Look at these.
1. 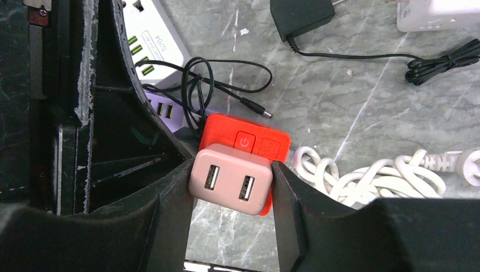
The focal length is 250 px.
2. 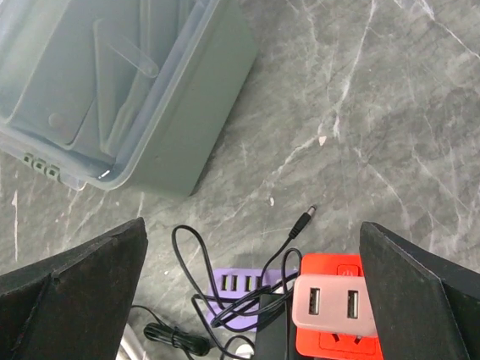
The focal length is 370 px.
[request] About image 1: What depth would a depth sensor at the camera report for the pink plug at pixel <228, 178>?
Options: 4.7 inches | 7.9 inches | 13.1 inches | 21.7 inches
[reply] 4.7 inches
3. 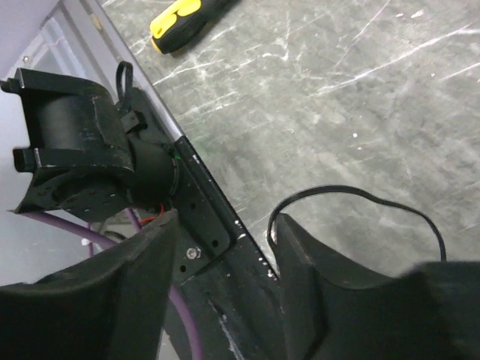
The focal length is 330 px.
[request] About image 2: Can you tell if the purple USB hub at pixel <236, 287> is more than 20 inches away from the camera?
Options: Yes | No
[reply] No
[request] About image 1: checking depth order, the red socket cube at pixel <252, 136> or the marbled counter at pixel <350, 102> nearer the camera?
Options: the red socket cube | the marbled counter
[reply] the red socket cube
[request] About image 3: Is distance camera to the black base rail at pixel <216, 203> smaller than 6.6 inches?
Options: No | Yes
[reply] No
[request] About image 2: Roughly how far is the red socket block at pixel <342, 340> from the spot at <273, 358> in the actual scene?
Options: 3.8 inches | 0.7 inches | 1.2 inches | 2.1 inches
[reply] 2.1 inches
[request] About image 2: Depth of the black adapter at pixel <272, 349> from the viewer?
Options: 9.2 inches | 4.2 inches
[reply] 9.2 inches
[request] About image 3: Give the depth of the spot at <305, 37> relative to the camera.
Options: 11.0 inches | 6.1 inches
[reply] 11.0 inches
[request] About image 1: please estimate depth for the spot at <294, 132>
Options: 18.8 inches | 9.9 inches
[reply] 9.9 inches
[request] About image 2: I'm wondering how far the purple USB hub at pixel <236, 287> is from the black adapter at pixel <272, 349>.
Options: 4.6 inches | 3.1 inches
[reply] 3.1 inches
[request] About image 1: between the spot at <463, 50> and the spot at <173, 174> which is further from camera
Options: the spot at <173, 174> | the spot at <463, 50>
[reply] the spot at <463, 50>
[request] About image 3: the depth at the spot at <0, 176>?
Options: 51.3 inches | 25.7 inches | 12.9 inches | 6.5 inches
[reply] 6.5 inches
